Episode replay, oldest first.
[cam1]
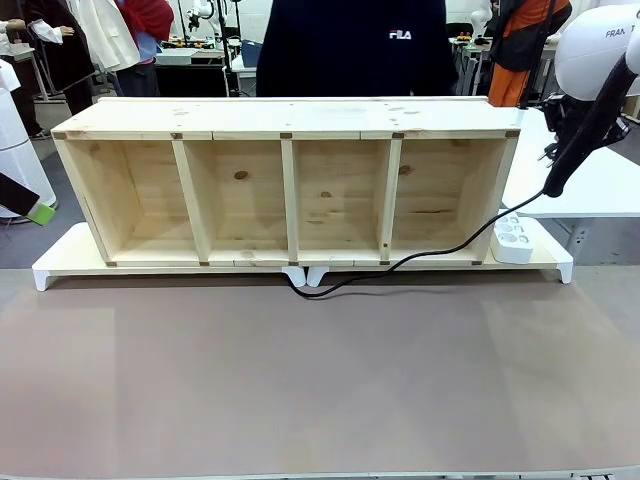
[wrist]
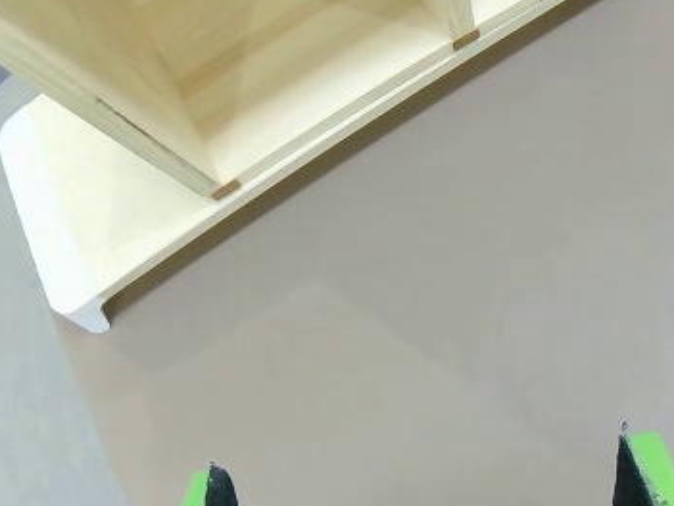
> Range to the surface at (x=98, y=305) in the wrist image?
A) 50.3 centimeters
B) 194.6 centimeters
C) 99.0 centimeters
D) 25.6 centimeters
A)
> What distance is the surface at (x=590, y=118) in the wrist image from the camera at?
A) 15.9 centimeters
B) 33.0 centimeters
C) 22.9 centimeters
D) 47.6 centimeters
D)
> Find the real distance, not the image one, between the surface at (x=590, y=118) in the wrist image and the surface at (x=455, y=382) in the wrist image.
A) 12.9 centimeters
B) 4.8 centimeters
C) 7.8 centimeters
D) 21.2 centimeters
D)
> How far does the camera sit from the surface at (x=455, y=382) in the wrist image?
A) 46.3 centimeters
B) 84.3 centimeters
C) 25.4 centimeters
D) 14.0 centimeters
A)
